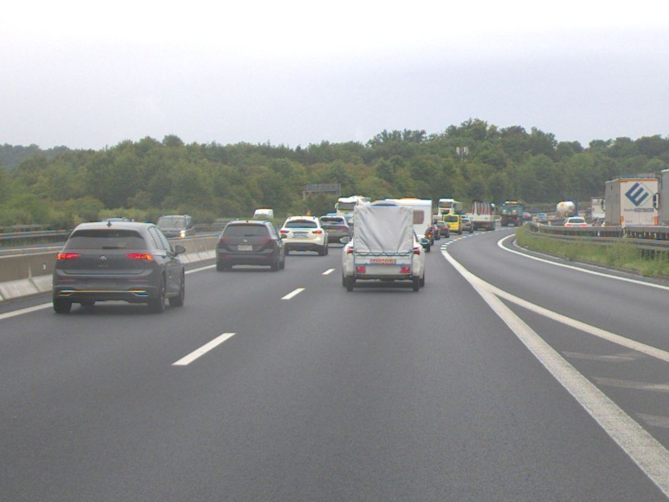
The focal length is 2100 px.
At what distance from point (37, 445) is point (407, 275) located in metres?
29.8

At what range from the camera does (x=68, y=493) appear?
38.3 feet

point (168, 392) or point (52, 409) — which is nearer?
point (52, 409)

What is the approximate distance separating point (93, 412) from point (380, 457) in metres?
3.63

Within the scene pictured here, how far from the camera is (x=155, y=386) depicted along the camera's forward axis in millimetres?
18968

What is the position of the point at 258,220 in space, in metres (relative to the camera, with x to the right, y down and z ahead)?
(-2.15, -0.86, 59.53)

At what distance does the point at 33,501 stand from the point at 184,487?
111 centimetres

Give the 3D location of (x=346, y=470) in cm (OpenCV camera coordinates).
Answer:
(8, 133, 1280)

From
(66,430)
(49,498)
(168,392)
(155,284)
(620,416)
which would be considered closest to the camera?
(49,498)

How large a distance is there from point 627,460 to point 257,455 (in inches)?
93.7

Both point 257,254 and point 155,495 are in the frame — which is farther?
point 257,254

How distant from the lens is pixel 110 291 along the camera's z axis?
1269 inches

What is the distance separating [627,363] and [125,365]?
523cm

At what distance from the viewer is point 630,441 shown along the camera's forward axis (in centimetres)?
1440

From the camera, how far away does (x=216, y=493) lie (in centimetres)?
1163

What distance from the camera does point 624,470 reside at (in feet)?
41.6

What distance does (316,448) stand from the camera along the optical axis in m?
13.9

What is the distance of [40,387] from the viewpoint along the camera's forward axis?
61.4ft

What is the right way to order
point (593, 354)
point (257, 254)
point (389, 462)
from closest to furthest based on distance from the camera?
1. point (389, 462)
2. point (593, 354)
3. point (257, 254)

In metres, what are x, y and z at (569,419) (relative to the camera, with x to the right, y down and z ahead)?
(1.78, 1.26, 15.83)

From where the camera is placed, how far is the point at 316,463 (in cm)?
1305

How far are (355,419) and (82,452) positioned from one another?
267cm

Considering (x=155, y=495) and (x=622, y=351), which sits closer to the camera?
(x=155, y=495)
